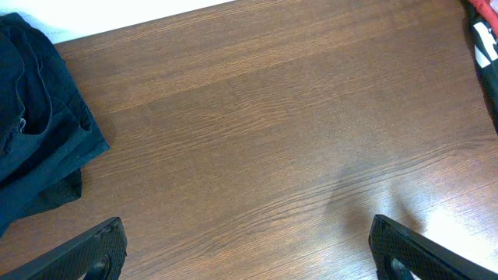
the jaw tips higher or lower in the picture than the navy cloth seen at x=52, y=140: lower
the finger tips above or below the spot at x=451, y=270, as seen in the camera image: above
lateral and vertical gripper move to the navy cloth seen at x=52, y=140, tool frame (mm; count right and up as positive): (-292, -90)
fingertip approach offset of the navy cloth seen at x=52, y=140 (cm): 26.0
